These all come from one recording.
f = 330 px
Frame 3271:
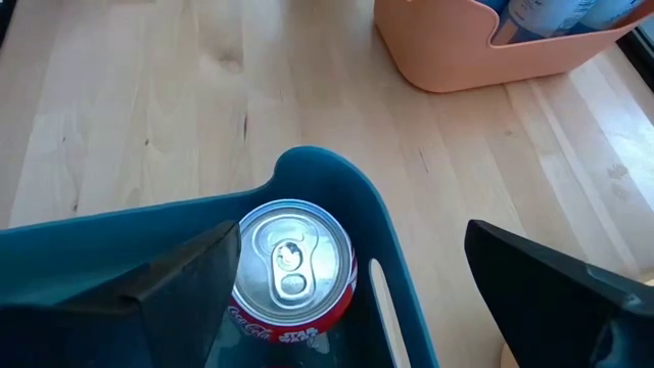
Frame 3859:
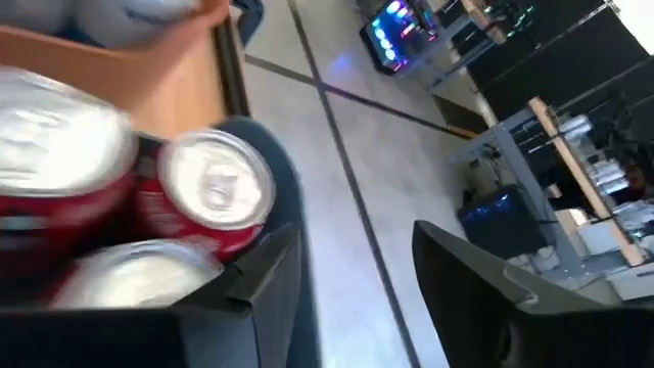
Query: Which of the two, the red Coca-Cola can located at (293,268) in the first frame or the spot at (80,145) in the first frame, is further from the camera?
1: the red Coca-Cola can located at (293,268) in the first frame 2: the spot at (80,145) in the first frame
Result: 2
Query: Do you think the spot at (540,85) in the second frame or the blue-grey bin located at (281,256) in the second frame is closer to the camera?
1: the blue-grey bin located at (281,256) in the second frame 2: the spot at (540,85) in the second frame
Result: 1
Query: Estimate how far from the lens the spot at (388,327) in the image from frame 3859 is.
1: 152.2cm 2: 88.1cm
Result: 1
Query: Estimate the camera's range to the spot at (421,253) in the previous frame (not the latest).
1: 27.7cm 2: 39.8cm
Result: 1
